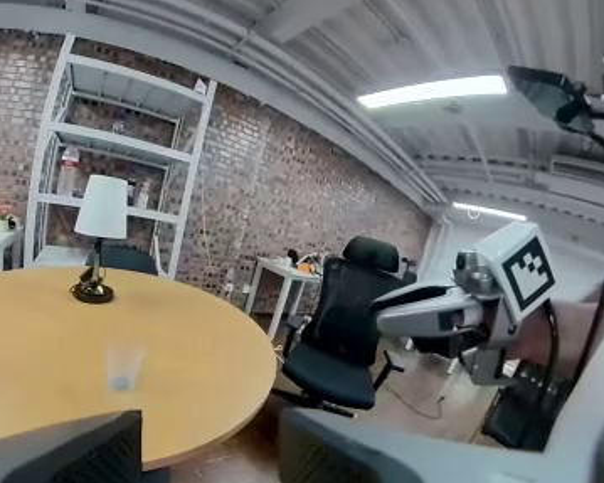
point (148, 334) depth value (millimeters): 531
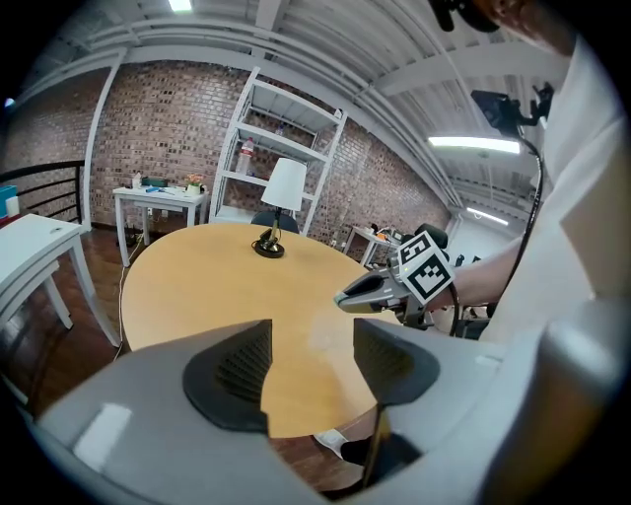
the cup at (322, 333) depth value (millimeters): 333
